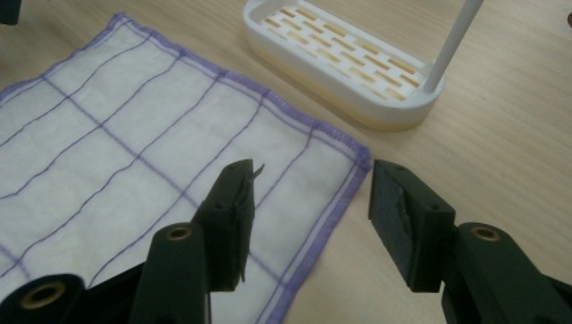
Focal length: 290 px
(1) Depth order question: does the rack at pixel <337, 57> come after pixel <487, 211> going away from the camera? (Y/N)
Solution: Y
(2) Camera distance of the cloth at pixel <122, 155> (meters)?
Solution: 0.202
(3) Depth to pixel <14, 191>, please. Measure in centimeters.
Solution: 19.2
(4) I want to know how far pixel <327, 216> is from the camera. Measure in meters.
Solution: 0.174
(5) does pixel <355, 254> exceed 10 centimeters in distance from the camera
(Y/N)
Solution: Y
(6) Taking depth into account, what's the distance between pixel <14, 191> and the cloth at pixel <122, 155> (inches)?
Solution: 2.8
